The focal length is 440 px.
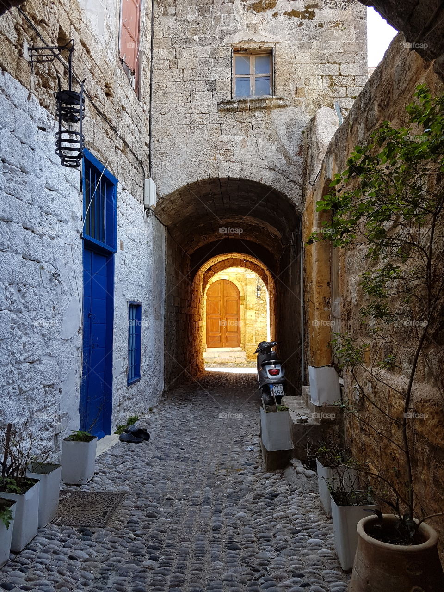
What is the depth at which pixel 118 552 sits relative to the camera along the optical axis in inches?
102

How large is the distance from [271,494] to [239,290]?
15.9 meters

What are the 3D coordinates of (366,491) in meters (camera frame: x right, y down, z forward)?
(0.84, 1.13, 2.57)

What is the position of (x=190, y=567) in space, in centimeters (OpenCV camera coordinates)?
(-17, 151, 246)

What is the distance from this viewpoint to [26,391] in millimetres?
3287

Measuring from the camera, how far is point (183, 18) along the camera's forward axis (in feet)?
24.3

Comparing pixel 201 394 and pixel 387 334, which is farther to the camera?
pixel 201 394

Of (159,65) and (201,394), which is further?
(201,394)

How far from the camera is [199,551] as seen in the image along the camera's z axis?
2648mm

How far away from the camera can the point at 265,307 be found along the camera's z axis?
18828 mm

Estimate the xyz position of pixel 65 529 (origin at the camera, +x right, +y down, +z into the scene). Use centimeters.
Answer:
(-99, 147, 279)

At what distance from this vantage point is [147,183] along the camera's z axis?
6.89 metres

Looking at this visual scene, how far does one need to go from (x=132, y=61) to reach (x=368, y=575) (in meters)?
6.60

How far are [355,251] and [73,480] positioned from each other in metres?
2.91

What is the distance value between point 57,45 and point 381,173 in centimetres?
346

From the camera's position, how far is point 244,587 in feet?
7.44

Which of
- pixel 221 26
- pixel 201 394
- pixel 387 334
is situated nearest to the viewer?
pixel 387 334

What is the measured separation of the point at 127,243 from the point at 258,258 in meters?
7.96

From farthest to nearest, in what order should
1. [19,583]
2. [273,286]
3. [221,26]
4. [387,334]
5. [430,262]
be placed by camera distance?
1. [273,286]
2. [221,26]
3. [387,334]
4. [19,583]
5. [430,262]

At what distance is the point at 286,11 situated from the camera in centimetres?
732

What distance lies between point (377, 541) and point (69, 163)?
379 cm

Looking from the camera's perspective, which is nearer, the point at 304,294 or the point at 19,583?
the point at 19,583

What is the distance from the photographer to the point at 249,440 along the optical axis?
5.25 metres
